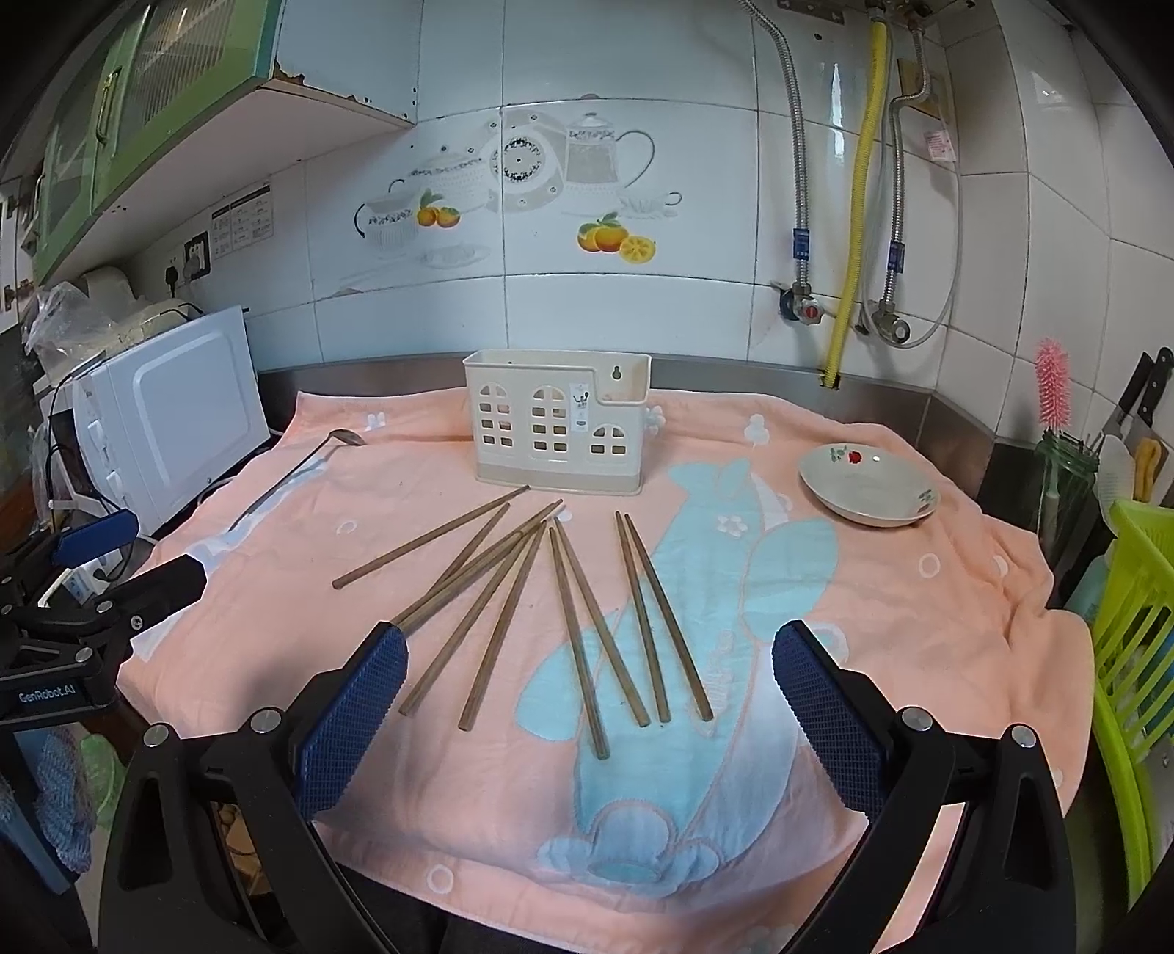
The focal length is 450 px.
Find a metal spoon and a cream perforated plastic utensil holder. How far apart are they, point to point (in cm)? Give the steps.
Metal spoon: pixel (344, 435), depth ≈ 56.6 cm
Cream perforated plastic utensil holder: pixel (556, 419), depth ≈ 45.7 cm
Gap in the image plane ≈ 30.9 cm
Depth gap = 56.6 − 45.7 = 10.9 cm
Straight-line distance = √(gap in the image plane² + depth gap²) = √(30.9² + 10.9²) = 32.8 cm
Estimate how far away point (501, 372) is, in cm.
44.1
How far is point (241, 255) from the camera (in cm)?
52.9
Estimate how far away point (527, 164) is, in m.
0.46
